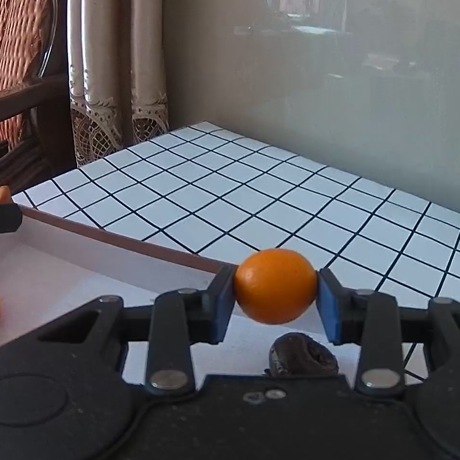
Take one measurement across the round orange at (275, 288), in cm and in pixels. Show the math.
True size ~ 3.0 cm
Endpoints: (273, 249), (278, 324)
Size in pixels = sqrt((278 - 273)**2 + (324 - 249)**2) = 75 px
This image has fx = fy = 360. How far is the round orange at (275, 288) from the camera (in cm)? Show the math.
Depth = focal length * true size / size in pixels = 360 * 3.0 / 75 = 14.4 cm
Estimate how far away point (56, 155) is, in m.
0.678
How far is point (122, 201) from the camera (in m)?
0.367
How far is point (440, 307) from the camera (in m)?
0.085
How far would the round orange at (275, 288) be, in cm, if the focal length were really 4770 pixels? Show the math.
Depth = focal length * true size / size in pixels = 4770 * 3.0 / 75 = 190.8 cm
